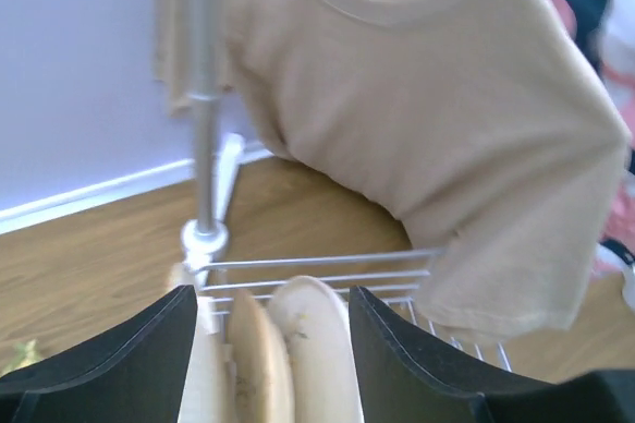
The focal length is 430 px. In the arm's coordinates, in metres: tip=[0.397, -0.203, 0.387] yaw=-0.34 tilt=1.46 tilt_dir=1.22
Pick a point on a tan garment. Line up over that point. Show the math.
Tan garment: pixel (444, 97)
Where the gripper would land: (246, 413)
Error right in the picture ≈ 0.129 m
Error up in the picture ≈ 0.196 m
Picture right, in the arm's axes = (cos(yaw), sin(yaw)) = (cos(-0.34), sin(-0.34)) = (0.943, -0.333)
Picture up, in the arm's axes = (-sin(yaw), cos(yaw)) = (0.333, 0.943)
Move = error right × picture right + error up × picture up = 0.129 × (0.943, -0.333) + 0.196 × (0.333, 0.943) = (0.187, 0.142) m
Target = tip + move = (0.397, -0.203) + (0.187, 0.142) = (0.584, -0.061) m
Distance to move = √(0.187² + 0.142²) = 0.235 m
Lined up before moving (within 0.02 m)? 0.235 ≥ 0.02, so no
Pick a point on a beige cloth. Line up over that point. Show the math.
Beige cloth: pixel (171, 61)
Where the gripper would land: (246, 413)
Error right in the picture ≈ -0.108 m
Error up in the picture ≈ 0.372 m
Picture right, in the arm's axes = (cos(yaw), sin(yaw)) = (cos(-0.34), sin(-0.34)) = (0.943, -0.333)
Picture up, in the arm's axes = (-sin(yaw), cos(yaw)) = (0.333, 0.943)
Move = error right × picture right + error up × picture up = -0.108 × (0.943, -0.333) + 0.372 × (0.333, 0.943) = (0.022, 0.387) m
Target = tip + move = (0.397, -0.203) + (0.022, 0.387) = (0.419, 0.184) m
Distance to move = √(0.022² + 0.387²) = 0.388 m
Lined up before moving (within 0.02 m)? 0.388 ≥ 0.02, so no
